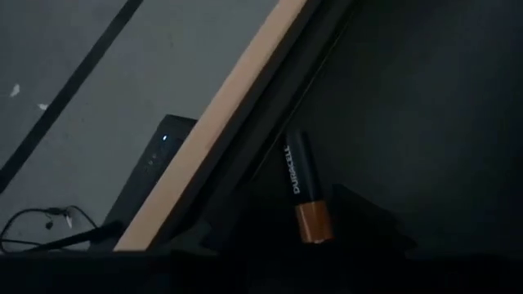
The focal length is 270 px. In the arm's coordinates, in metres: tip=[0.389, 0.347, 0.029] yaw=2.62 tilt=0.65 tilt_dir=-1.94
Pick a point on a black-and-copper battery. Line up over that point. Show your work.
Black-and-copper battery: at (304, 193)
Going straight down, the gripper lands at: (288, 198)
Gap right in the image ≈ 0.007 m
Gap up in the image ≈ 0.002 m
Image right, in the arm's axes = (cos(yaw), sin(yaw)) = (cos(2.62), sin(2.62)) = (-0.867, 0.498)
Image up, in the arm's axes = (-sin(yaw), cos(yaw)) = (-0.498, -0.867)
Move = gap right · image right + gap up · image up = 0.007 · (-0.867, 0.498) + 0.002 · (-0.498, -0.867) = (-0.007, 0.002) m
New position = tip + move = (0.389, 0.347) + (-0.007, 0.002) = (0.382, 0.349) m
Distance to move = √((-0.007)² + 0.002²) = 0.007 m
Already lined up (within 0.02 m)? 0.007 < 0.02, so yes
